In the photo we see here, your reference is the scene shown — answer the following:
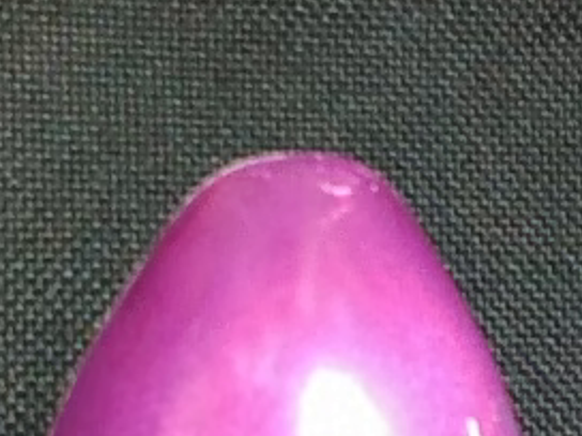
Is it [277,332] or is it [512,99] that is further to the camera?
[512,99]

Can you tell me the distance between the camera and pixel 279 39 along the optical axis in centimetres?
18.2

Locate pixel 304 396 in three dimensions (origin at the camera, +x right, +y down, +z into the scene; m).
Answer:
(0.001, 0.014, 0.104)

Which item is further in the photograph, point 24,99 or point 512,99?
point 512,99

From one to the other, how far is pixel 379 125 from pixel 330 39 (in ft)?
0.045

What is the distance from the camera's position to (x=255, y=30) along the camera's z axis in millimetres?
181

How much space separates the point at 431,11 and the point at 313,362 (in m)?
0.094

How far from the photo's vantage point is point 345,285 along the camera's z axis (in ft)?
0.366

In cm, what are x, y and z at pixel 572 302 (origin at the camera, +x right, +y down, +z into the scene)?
(4.0, 1.2, 18.7)

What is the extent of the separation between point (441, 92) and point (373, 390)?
0.088m

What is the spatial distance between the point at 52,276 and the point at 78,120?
21 mm

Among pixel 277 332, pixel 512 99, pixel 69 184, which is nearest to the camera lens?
pixel 277 332

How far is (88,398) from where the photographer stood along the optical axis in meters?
0.113

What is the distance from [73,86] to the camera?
0.565ft

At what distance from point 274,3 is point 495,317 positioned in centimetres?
5.3

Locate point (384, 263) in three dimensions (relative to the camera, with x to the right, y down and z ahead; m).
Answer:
(0.008, 0.004, 0.116)

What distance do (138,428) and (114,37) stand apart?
81mm

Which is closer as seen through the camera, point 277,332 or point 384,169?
point 277,332

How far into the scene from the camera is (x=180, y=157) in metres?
0.174

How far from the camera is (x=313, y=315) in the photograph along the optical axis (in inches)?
4.26

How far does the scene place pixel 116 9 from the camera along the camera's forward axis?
17.6 centimetres

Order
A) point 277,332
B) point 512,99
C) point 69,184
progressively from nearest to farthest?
point 277,332, point 69,184, point 512,99

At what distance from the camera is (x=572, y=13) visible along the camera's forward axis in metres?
0.195
